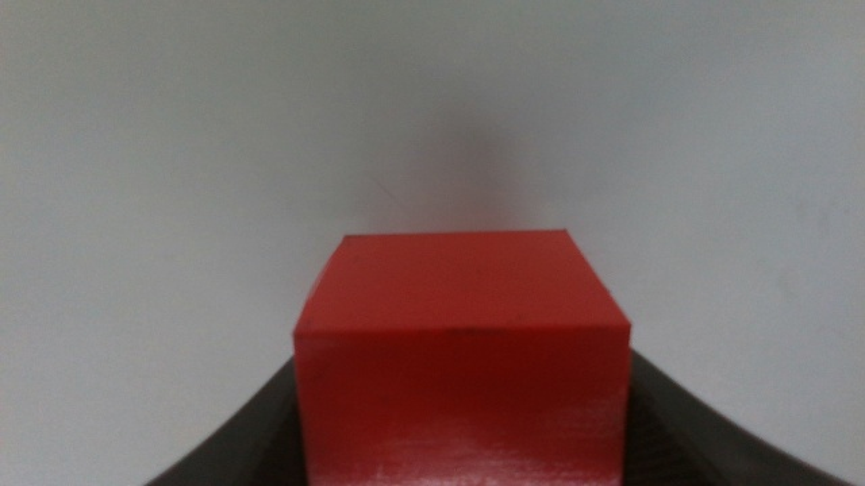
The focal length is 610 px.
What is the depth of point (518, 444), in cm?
9.5
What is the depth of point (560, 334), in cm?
9.5
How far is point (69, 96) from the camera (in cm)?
14.2
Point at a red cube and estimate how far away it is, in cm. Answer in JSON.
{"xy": [461, 354], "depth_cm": 9.2}
